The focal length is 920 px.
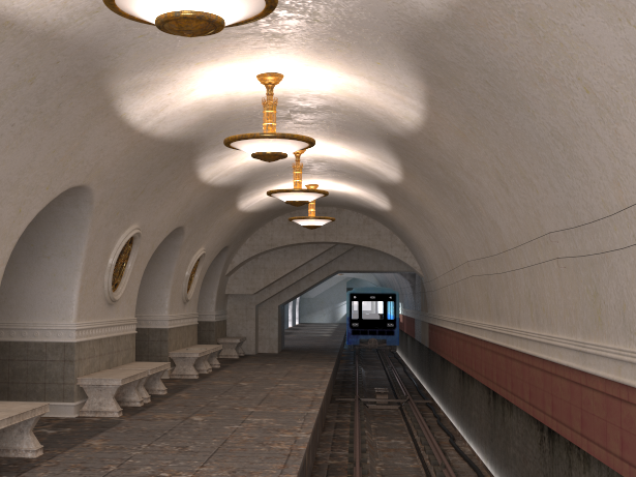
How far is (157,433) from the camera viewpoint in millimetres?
10517

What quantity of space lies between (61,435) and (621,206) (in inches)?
266

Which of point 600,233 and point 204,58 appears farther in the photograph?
point 204,58

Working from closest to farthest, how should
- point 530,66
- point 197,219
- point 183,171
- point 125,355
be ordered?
point 530,66
point 183,171
point 125,355
point 197,219

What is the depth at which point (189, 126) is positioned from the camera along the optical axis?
11.5 m

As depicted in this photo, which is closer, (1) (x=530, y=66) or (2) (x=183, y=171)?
(1) (x=530, y=66)

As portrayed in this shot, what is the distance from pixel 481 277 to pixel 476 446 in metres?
3.68

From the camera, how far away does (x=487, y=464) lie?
573 inches

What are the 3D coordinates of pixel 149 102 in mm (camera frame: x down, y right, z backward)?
(-1463, -1819, -9787)

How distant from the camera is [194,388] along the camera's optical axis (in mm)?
15817

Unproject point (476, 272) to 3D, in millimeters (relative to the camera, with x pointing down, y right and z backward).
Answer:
(516, 2383, -14127)

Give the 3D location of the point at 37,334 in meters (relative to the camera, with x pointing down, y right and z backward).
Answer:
(1.27, -3.68, -11.83)

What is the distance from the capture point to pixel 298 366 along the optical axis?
2134cm

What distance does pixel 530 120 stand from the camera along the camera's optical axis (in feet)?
23.6

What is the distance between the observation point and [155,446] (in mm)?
9558

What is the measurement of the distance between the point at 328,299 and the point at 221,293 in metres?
37.7

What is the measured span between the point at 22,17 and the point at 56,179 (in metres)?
3.32

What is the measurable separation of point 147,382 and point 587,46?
11.0 m

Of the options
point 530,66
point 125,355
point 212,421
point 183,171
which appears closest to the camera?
point 530,66

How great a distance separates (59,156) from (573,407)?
217 inches

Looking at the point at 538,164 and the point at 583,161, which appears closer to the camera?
the point at 583,161

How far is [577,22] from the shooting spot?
5.14 m

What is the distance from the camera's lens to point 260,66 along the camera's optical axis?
966cm
